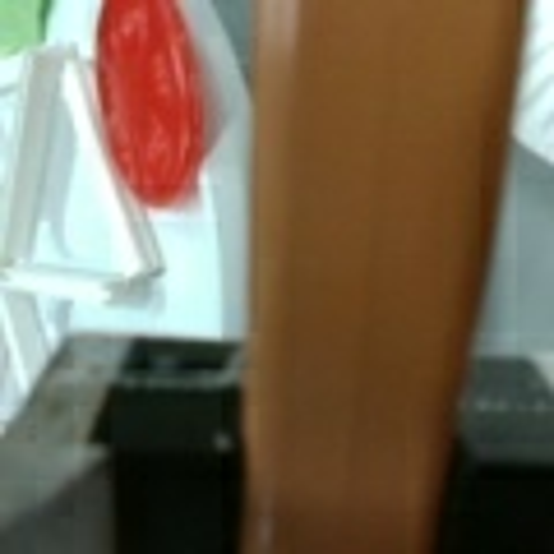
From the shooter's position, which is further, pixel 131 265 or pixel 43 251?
pixel 43 251

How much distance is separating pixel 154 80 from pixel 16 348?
5.26 inches

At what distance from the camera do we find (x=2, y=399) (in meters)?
0.320

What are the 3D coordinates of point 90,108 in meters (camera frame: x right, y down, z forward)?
(-0.069, -0.063, 0.234)

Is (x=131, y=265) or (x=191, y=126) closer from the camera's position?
(x=191, y=126)

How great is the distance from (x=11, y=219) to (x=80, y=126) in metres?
0.056

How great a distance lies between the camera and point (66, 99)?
242 millimetres

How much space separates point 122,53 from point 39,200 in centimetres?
8.7

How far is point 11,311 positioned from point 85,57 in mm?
101

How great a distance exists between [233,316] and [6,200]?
124 mm

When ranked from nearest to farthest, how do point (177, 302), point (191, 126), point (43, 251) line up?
1. point (191, 126)
2. point (177, 302)
3. point (43, 251)

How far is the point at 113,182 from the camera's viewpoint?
0.743 feet

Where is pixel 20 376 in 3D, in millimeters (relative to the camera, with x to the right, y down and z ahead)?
(-108, 30, 273)

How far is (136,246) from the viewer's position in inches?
8.73

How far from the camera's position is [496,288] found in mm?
237

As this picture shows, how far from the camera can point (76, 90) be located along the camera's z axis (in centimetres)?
23.7

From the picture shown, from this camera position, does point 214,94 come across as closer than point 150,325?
Yes

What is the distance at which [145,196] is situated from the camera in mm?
211

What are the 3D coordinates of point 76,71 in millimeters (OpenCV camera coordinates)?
(-75, -77, 238)

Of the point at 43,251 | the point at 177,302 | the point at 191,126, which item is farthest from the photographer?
the point at 43,251

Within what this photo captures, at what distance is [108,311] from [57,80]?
82 millimetres

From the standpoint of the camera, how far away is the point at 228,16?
297mm

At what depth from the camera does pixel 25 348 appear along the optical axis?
0.894ft
